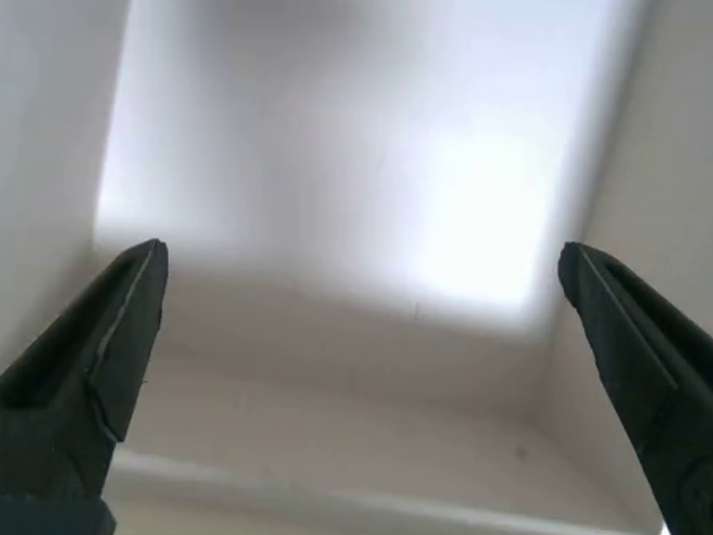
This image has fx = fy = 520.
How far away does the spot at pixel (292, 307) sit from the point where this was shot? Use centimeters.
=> It's 35.2cm away.
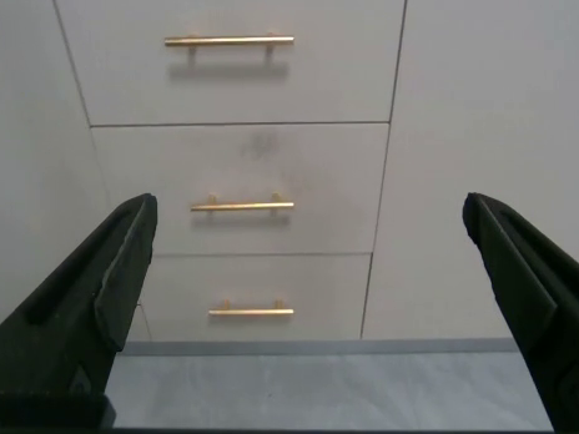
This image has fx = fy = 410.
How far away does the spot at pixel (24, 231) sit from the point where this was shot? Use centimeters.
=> It's 61.8cm away.
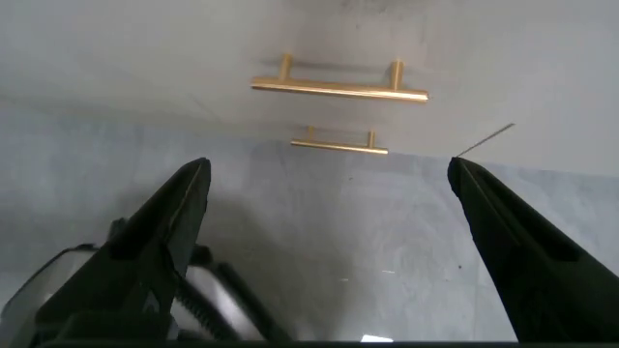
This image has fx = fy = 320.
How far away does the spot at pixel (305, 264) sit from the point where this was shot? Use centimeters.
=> It's 66.7cm away.
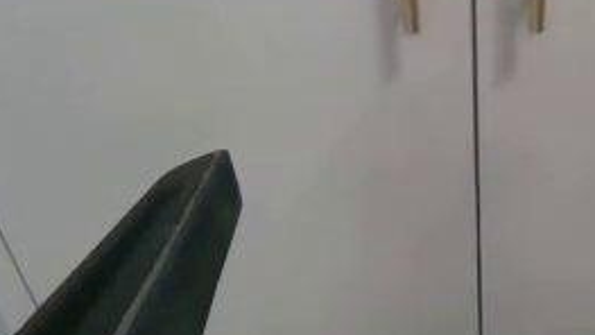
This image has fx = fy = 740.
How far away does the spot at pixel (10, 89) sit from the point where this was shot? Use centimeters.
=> It's 56.0cm away.
